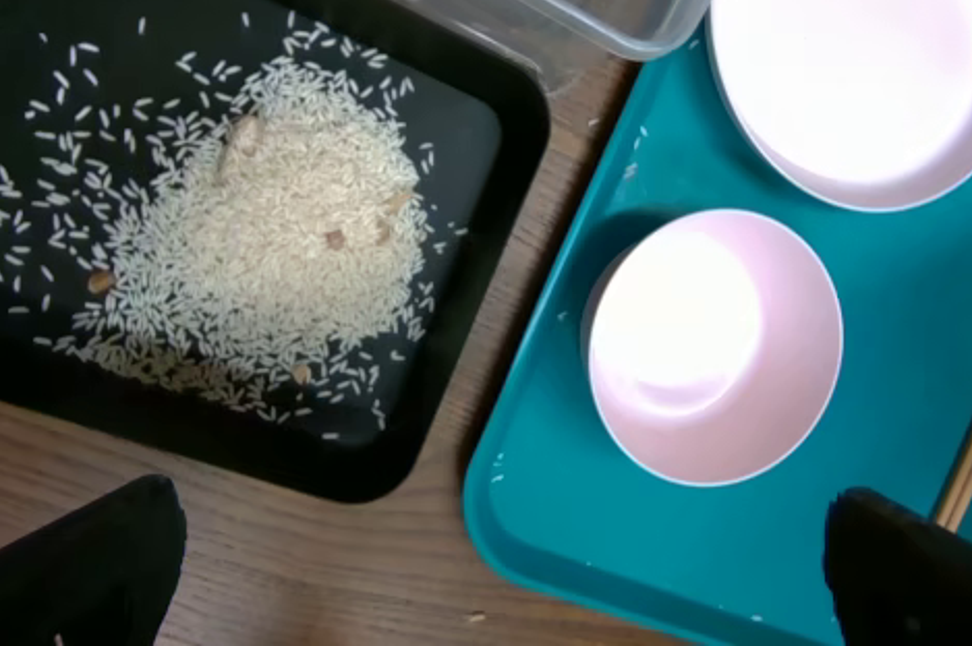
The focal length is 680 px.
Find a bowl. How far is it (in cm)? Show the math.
Pixel: (709, 346)
Edges: (674, 222), (757, 472)
Span in the image = √((757 − 674)² + (472 − 222)²) = 263 px
True span ≈ 11.8 cm
Depth = focal length × true span ÷ span in the image = 680 × 11.8 ÷ 263 = 30.5 cm
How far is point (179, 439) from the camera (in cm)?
27.7
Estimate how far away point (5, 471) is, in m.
0.272
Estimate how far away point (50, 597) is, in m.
0.068
